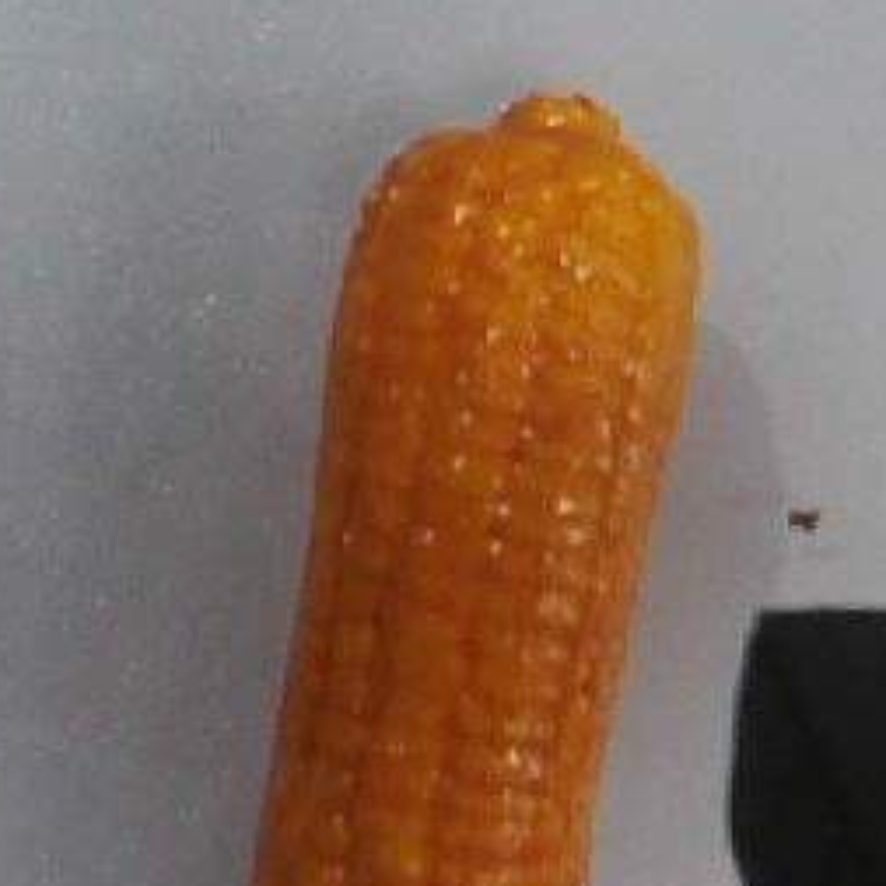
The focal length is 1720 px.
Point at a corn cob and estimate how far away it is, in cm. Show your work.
Pixel: (509, 372)
Edges: (303, 611), (622, 657)
Apparent size = sqrt((622 - 303)^2 + (657 - 611)^2) = 322 px
True size: about 3.7 cm
Distance = focal length * true size / apparent size = 1720 * 3.7 / 322 = 19.8 cm
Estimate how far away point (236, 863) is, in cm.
23.8
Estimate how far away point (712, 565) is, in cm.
23.6
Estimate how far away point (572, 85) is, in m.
0.250
